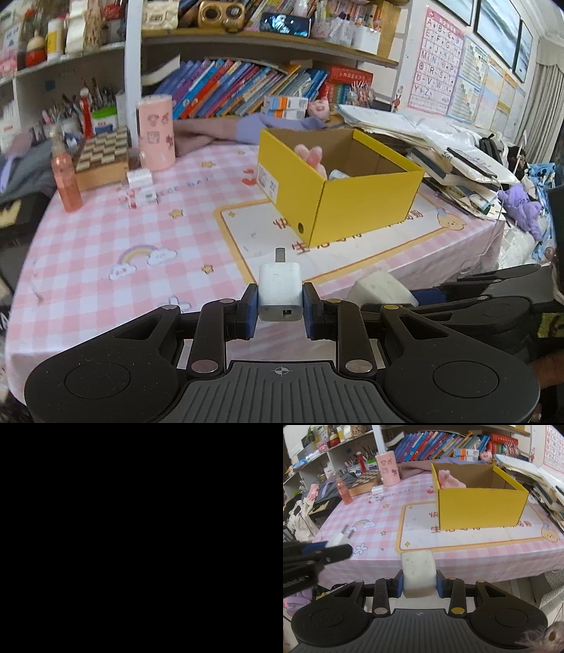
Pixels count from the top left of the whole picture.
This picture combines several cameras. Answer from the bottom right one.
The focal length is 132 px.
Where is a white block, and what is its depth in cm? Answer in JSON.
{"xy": [418, 572], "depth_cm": 13.4}
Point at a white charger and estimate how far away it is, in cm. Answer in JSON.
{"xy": [342, 539], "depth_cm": 13.7}
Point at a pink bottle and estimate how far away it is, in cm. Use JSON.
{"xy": [343, 492], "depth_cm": 48.0}
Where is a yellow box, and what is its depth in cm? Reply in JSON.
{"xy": [481, 505], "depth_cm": 27.0}
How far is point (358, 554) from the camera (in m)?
0.318
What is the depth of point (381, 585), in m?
0.088
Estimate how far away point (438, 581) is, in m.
0.119
